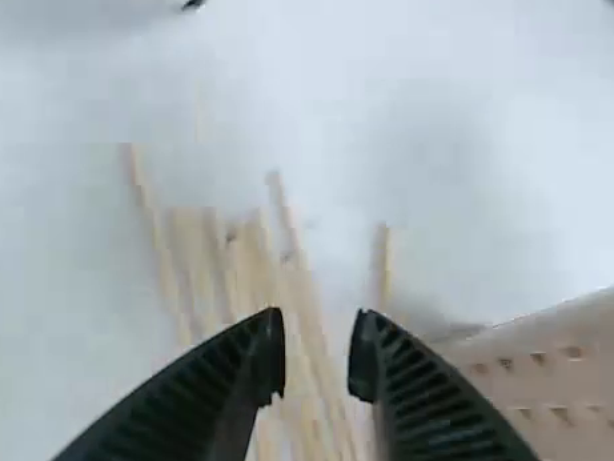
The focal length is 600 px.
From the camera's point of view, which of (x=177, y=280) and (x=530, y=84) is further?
(x=530, y=84)

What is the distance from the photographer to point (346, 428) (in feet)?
0.883

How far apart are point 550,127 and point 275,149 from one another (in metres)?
0.178

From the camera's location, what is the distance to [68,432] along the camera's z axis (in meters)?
0.239

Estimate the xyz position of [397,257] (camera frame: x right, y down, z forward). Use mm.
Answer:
(46, 14, 305)

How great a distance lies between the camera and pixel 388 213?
31.3 centimetres

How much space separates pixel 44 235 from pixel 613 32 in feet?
1.266

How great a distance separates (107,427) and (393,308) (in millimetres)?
214

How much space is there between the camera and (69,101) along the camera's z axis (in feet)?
0.947

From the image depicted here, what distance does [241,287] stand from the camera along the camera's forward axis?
0.279m

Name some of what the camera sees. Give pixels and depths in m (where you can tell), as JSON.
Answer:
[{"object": "basket", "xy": [568, 349]}, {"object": "table", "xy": [9, 309], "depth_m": 0.249}]

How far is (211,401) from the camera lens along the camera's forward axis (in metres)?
0.102

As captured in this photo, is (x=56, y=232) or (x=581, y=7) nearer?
(x=56, y=232)

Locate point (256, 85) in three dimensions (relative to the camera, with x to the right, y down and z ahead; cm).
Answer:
(-2.7, -7.7, 32.0)

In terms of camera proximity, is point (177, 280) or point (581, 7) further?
point (581, 7)

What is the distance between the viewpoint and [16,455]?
231 millimetres

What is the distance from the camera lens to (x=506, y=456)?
8.6 cm

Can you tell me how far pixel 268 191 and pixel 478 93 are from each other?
0.499 feet
